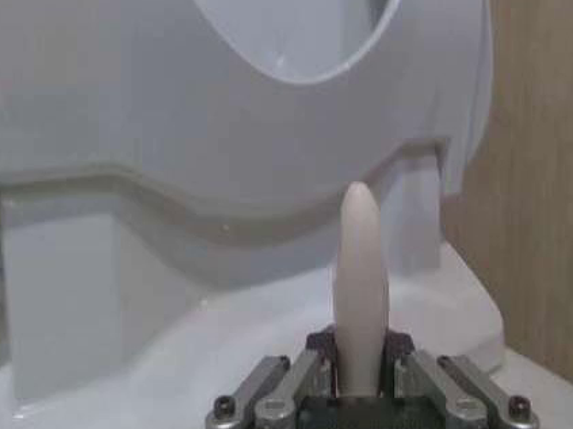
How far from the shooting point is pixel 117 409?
0.786ft

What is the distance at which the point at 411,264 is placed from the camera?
365 millimetres

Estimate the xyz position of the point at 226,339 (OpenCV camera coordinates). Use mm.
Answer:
(-37, 58, 280)

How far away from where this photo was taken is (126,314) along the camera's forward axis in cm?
25.6

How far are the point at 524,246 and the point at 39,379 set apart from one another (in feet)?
2.090

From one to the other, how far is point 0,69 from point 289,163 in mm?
151

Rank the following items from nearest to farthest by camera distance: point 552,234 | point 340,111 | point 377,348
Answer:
point 377,348, point 340,111, point 552,234

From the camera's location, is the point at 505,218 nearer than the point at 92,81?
No

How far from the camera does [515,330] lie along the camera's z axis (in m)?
0.666

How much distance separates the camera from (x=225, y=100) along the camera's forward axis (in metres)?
0.256

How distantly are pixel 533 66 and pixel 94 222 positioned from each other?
0.616 m

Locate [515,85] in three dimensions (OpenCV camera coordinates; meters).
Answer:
(0.350, -0.149, 0.637)

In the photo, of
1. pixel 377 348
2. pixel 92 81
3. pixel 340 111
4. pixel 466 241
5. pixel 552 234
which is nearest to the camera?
pixel 377 348

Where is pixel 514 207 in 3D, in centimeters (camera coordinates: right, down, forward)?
(35.5, -0.8, 65.3)

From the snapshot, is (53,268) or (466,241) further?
(466,241)

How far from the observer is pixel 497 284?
26.97 inches

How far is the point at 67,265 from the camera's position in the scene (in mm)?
239

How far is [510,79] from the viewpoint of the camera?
642mm

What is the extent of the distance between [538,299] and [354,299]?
577 millimetres

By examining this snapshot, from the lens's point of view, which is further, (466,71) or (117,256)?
(466,71)

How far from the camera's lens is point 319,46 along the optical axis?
342 mm

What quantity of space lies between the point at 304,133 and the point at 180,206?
85 mm
